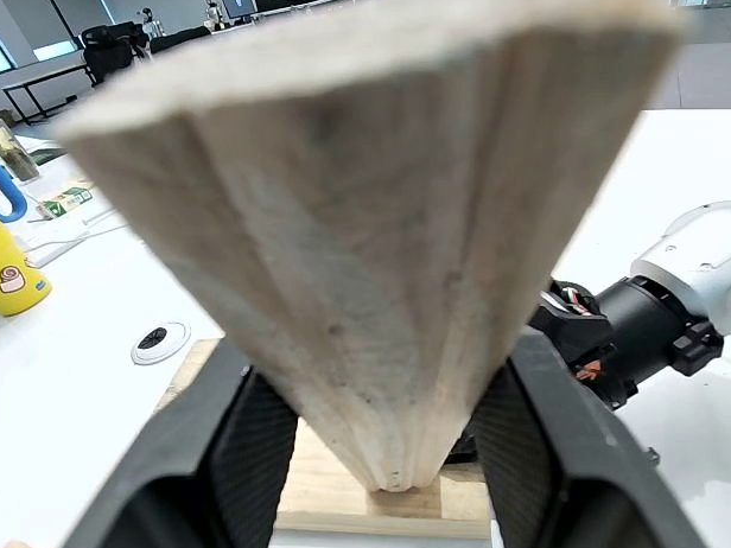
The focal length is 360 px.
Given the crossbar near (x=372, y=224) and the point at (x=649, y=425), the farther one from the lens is the point at (x=649, y=425).
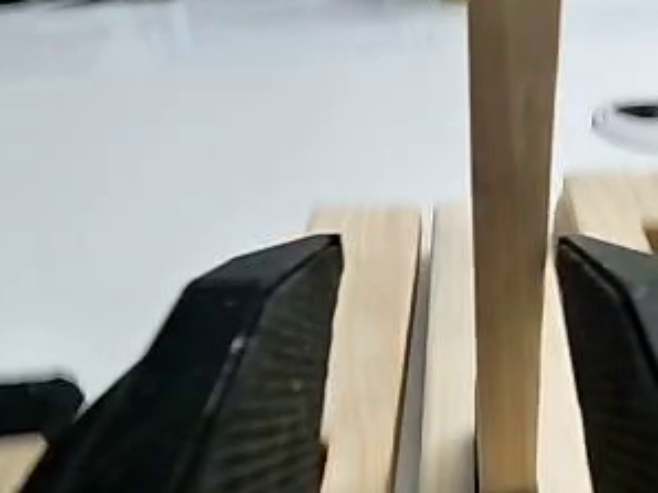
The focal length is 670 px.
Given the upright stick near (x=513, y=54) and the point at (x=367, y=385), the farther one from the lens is the point at (x=367, y=385).
